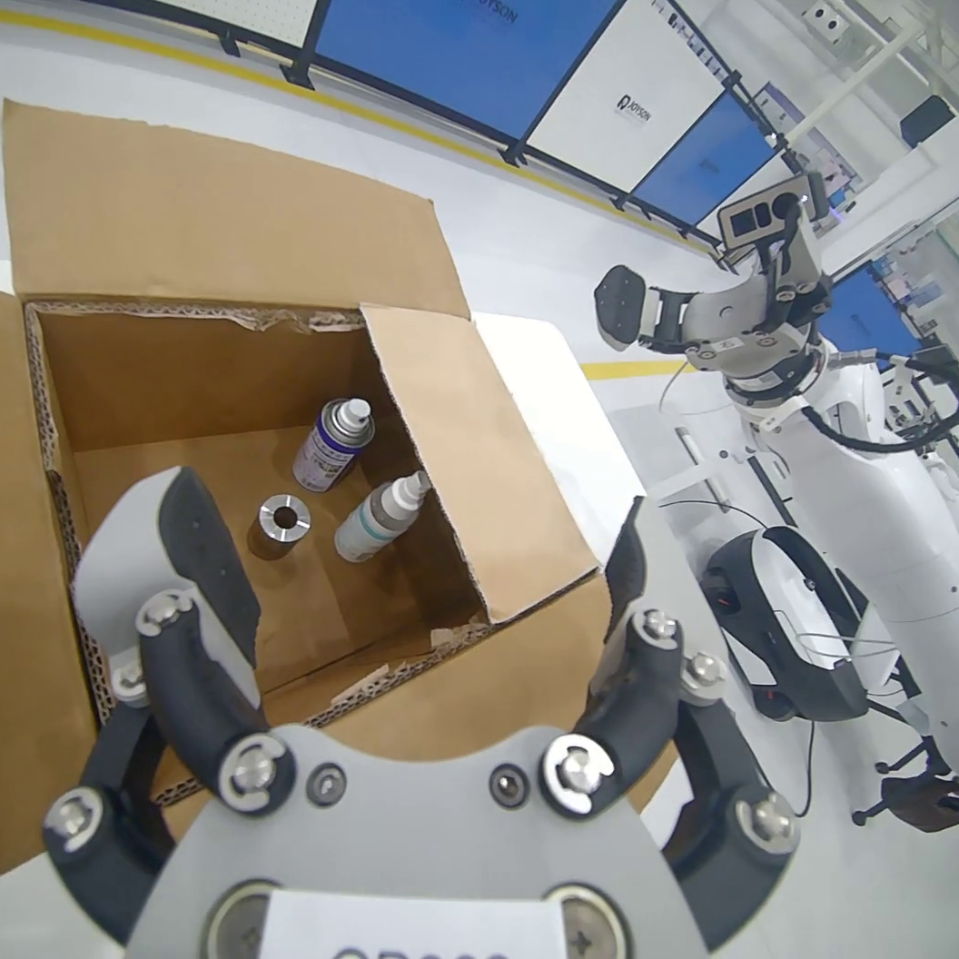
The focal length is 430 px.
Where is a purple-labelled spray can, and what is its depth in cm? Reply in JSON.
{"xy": [331, 445], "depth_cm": 33.6}
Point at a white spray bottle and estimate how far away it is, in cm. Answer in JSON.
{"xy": [372, 521], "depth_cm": 32.9}
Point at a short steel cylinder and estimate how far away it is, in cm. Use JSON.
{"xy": [279, 528], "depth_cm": 32.3}
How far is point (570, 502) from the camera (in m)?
0.605
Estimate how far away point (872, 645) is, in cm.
136.2
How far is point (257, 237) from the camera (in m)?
0.273
